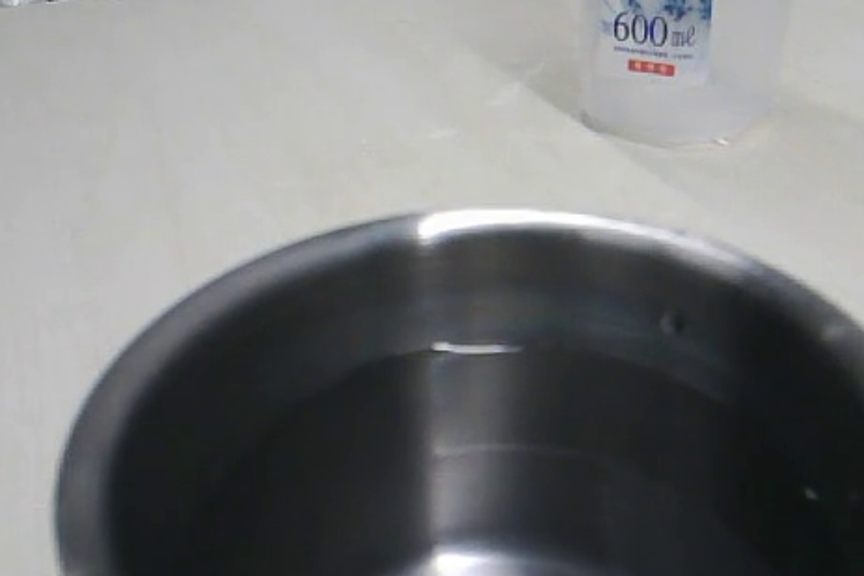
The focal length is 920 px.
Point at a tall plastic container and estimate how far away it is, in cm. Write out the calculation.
Position in the image: (684, 10)
Edges: (583, 30), (784, 30)
Apparent size = 784 - 583 = 201 px
Real size ≈ 6.9 cm
Depth = focal length · real size / apparent size = 920 · 6.9 / 201 = 31.6 cm
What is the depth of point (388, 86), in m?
0.394
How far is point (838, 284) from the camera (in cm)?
25.6
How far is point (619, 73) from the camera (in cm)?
32.9
